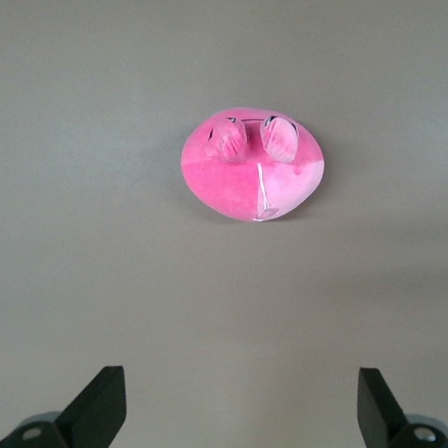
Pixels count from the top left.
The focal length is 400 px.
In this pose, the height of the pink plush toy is 0.17 meters.
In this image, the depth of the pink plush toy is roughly 0.47 meters.
